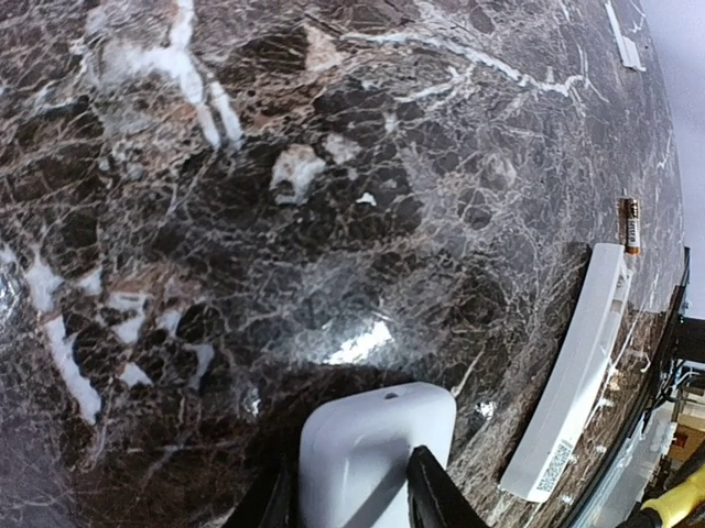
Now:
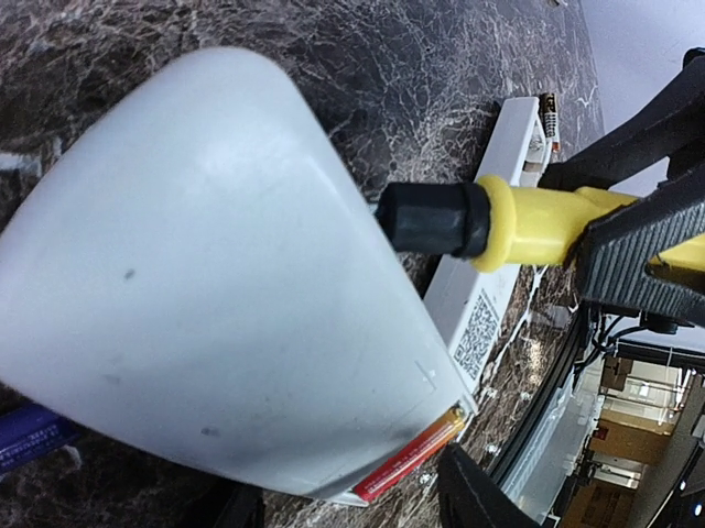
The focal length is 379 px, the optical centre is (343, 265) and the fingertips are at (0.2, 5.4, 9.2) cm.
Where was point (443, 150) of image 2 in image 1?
[545, 326]
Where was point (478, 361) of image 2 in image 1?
[554, 479]
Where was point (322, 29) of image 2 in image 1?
[466, 287]
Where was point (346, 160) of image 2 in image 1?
[479, 380]
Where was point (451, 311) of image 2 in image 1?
[538, 457]
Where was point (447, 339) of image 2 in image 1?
[534, 478]
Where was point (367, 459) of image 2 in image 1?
out of view
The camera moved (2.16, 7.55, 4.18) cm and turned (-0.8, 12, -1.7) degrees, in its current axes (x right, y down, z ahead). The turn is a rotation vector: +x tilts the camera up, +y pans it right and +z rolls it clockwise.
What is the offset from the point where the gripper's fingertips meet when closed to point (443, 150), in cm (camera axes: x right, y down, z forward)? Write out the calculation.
Match in image 1: (545, 326)
Lens distortion: too large to triangulate
Depth ≈ 14.1 cm
Right of the camera ≈ 4.0 cm
Down from the camera ≈ -4.5 cm
From the fingertips = (right, down, depth) − fingertips = (4.0, -4.5, 14.1) − (0.2, 5.4, 9.2) = (3.8, -9.9, 4.9) cm
Between the fingers? no
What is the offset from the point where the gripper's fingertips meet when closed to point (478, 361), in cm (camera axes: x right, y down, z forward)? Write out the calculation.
Match in image 1: (554, 479)
Lens distortion: too large to triangulate
Depth ≈ 13.5 cm
Right of the camera ≈ 5.2 cm
Down from the camera ≈ 3.7 cm
From the fingertips = (right, down, depth) − fingertips = (5.2, 3.7, 13.5) − (0.2, 5.4, 9.2) = (5.0, -1.7, 4.3) cm
Between the fingers? no
